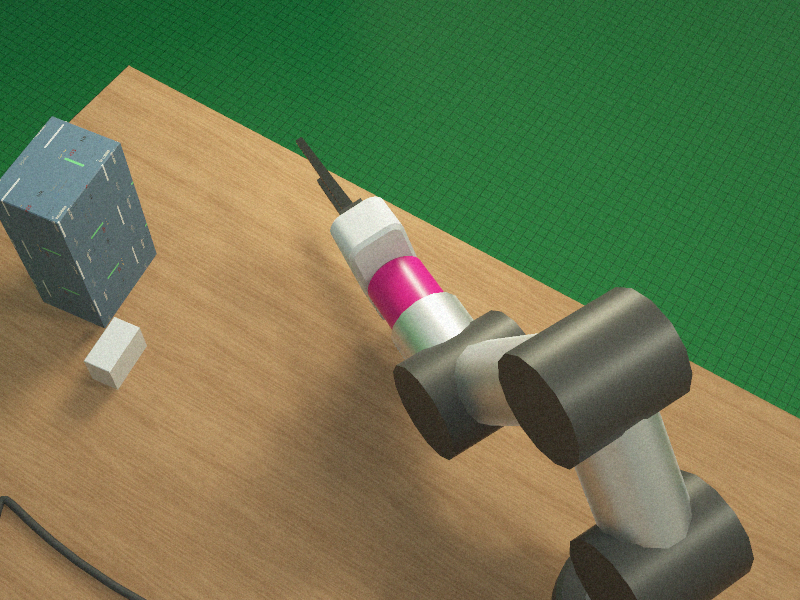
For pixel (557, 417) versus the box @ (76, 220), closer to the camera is pixel (557, 417).
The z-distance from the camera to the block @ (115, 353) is 908mm.
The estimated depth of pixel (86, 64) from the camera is 2100mm.
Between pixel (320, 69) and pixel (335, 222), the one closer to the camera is pixel (335, 222).
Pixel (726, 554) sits 679mm from the camera.
